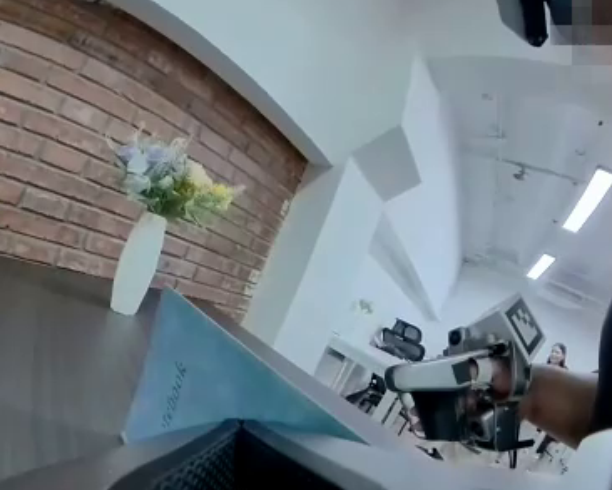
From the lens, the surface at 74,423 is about 0.119 metres away.
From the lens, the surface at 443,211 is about 2.673 metres away.
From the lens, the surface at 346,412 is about 0.428 metres away.
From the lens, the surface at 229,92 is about 0.743 metres away.
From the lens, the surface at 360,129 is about 0.984 metres away.
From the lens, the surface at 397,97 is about 0.937 metres away.
